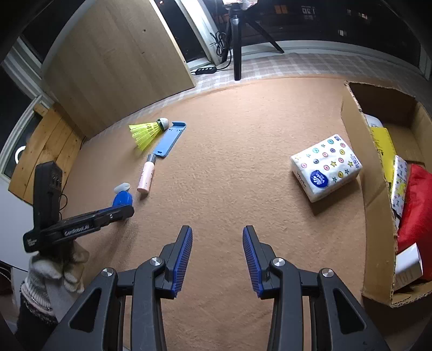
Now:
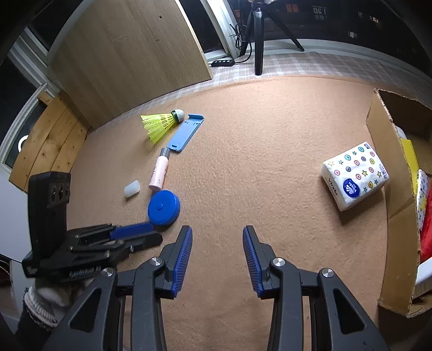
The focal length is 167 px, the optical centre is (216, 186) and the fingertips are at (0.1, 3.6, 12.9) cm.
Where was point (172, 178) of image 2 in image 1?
[157, 181]
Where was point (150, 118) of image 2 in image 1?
[137, 127]
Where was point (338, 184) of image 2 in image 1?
[305, 176]
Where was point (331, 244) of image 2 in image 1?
[303, 234]
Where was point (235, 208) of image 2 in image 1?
[212, 204]
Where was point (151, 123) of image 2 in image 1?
[138, 132]
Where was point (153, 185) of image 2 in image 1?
[141, 188]
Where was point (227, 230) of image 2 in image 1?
[205, 225]
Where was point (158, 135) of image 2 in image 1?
[145, 143]
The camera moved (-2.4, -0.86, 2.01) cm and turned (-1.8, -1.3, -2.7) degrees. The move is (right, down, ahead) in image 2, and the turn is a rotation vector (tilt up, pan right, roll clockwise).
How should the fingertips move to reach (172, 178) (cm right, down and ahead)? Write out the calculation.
Match in image 1: (157, 181)
Lens distortion: too large to triangulate
Depth: about 24.6 cm
Right of the camera: about -6.7 cm
Down from the camera: about -1.1 cm
Offset = (right, down, depth) - fingertips = (-6.7, -1.1, 24.6) - (0.1, 3.6, 12.9) = (-6.8, -4.7, 11.7) cm
Would the fingertips close on that exact spot? no
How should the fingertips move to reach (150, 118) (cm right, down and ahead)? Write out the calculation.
Match in image 1: (137, 127)
Lens distortion: too large to triangulate
Depth: about 26.2 cm
Right of the camera: about -11.8 cm
Down from the camera: about -12.0 cm
Offset = (right, down, depth) - fingertips = (-11.8, -12.0, 26.2) - (0.1, 3.6, 12.9) = (-11.9, -15.6, 13.3) cm
Would the fingertips close on that exact spot? no
